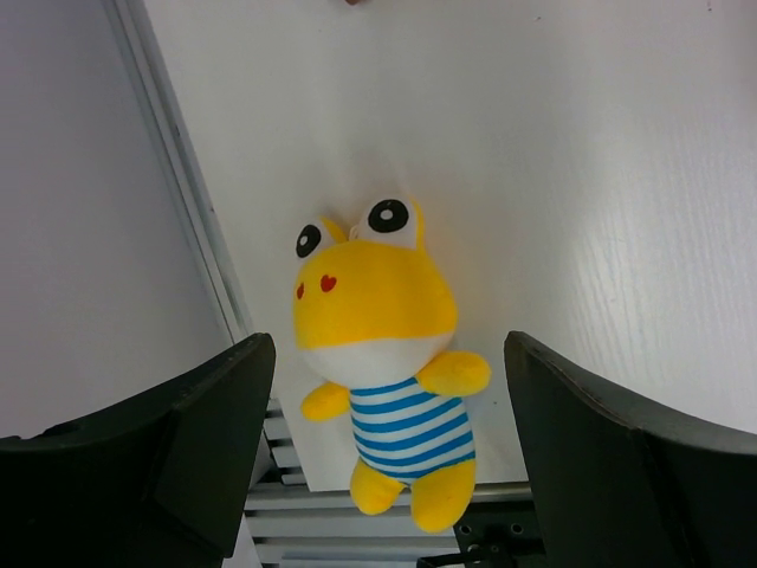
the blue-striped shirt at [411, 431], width 74 mm
